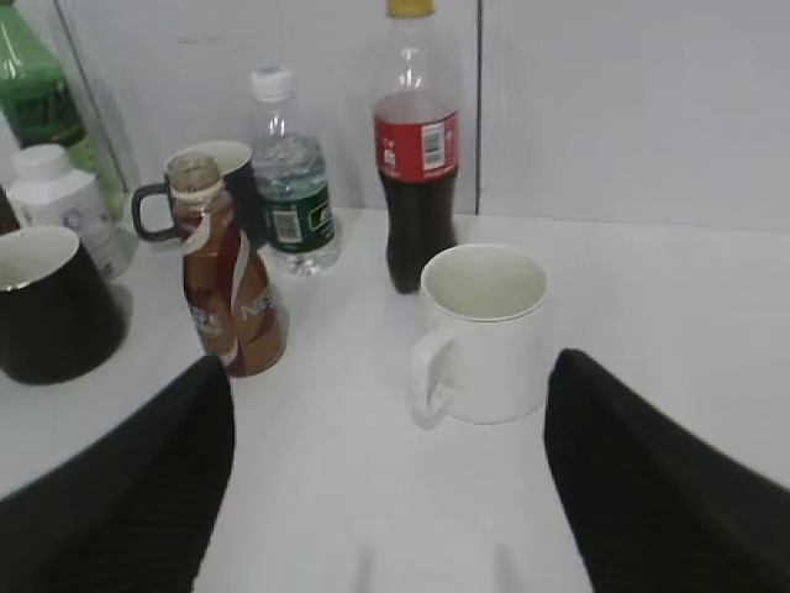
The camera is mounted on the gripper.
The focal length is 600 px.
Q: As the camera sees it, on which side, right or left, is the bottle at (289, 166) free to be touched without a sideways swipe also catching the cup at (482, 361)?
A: left
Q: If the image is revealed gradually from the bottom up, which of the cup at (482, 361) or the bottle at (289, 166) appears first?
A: the cup
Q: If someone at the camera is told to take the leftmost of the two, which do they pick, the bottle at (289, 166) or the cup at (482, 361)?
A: the bottle
